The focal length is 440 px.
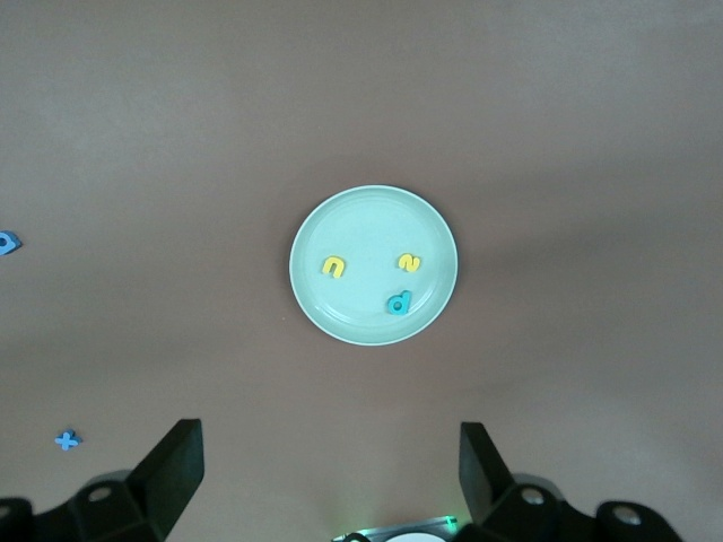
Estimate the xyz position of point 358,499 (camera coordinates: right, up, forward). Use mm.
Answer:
(-8, -340, 650)

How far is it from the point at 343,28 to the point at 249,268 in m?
0.290

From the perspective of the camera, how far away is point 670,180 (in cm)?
52.2

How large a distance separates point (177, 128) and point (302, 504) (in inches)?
21.46

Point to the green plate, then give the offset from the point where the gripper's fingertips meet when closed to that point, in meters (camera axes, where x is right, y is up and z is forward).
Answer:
(322,305), offset (-0.041, 0.019, 0.381)

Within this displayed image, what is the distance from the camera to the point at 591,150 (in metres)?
0.509

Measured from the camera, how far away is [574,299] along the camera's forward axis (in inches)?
22.21

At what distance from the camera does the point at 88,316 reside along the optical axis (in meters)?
0.546

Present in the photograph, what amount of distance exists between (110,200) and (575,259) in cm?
56.7

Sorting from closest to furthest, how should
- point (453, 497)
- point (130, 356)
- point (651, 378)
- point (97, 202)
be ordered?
1. point (97, 202)
2. point (130, 356)
3. point (651, 378)
4. point (453, 497)

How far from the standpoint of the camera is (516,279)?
55.3 cm

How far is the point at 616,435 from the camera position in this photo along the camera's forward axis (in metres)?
0.632

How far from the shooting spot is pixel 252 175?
502mm

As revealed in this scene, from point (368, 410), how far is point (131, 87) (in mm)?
488

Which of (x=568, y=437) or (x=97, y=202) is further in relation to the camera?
(x=568, y=437)

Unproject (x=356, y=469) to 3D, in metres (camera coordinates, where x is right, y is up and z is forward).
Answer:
(-0.011, -0.286, 0.633)

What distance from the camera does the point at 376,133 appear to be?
0.493m

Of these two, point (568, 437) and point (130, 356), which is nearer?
point (130, 356)
